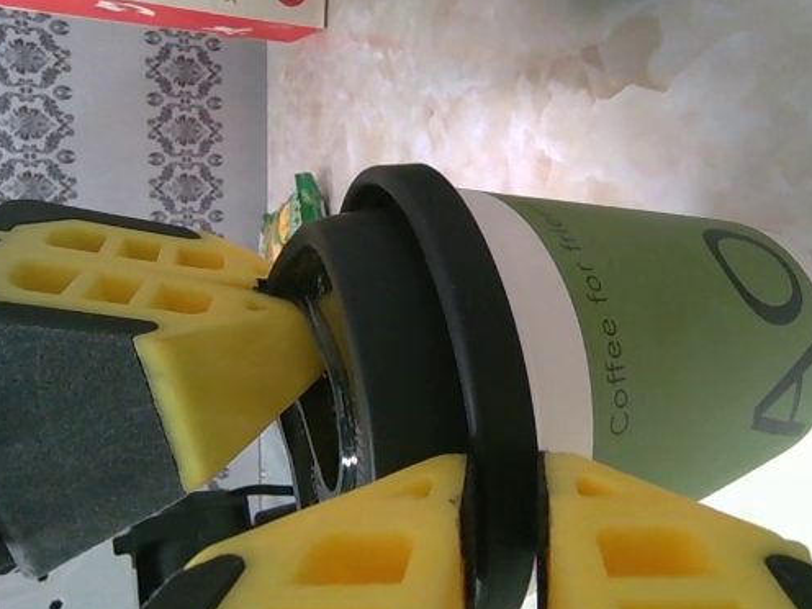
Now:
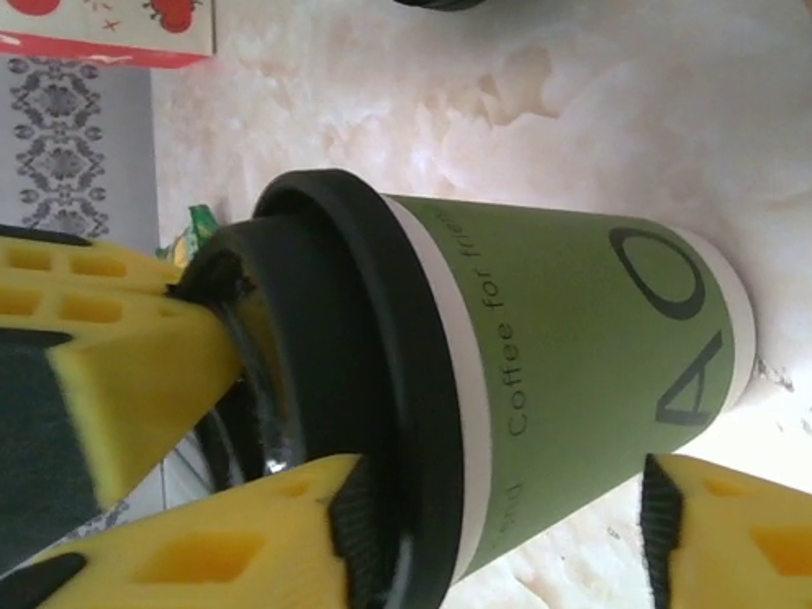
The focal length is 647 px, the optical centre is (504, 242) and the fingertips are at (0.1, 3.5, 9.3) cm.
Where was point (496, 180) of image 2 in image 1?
[595, 156]
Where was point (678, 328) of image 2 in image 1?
[777, 333]
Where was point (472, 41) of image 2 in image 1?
[577, 11]
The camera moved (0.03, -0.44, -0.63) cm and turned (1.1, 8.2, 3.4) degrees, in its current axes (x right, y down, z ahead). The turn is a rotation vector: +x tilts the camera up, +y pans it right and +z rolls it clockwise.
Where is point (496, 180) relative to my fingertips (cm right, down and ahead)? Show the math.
Match in image 1: (595, 156)
Lens distortion: small
Without the rotation = (595, 156) rotated by (-1.1, -8.2, -3.4) degrees = (497, 167)
Shift in y = 167 - 180 = -13 px
Pixels from centre = 167 - 242 = -75 px
Depth = (focal length * move down - pixels from centre * move ahead) / shift = (647 * (-0.44) - (-75) * (-0.63)) / (-13) = (-284.68 - 47.25) / (-13) = -331.93 / (-13) = 25.5 cm
Right of the camera = (x - centre x) * depth / focal length = (496 - 504) * 25.5 / 647 = -0.3 cm
Down from the camera = (y - centre y) * depth / focal length = (180 - 242) * 25.5 / 647 = -2.4 cm
From the fingertips = (right, down, depth) - fingertips = (-0.3, -2.4, 25.5) - (0.1, 3.5, 9.3) = (-0.4, -5.9, 16.2) cm
Would the fingertips close on that exact spot? no
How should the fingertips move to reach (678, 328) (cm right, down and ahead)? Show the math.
Match in image 1: (777, 333)
Lens distortion: small
Without the rotation = (777, 333) rotated by (-1.1, -8.2, -3.4) degrees = (679, 328)
Shift in x = 679 - 678 = 1 px, too small to triangulate
Depth ~ 14.3 cm
Right of the camera = (x - centre x) * depth / focal length = (678 - 504) * 14.3 / 647 = 3.8 cm
Down from the camera = (y - centre y) * depth / focal length = (328 - 242) * 14.3 / 647 = 1.9 cm
From the fingertips = (right, down, depth) - fingertips = (3.8, 1.9, 14.3) - (0.1, 3.5, 9.3) = (3.7, -1.6, 5.0) cm
Would the fingertips close on that exact spot? no
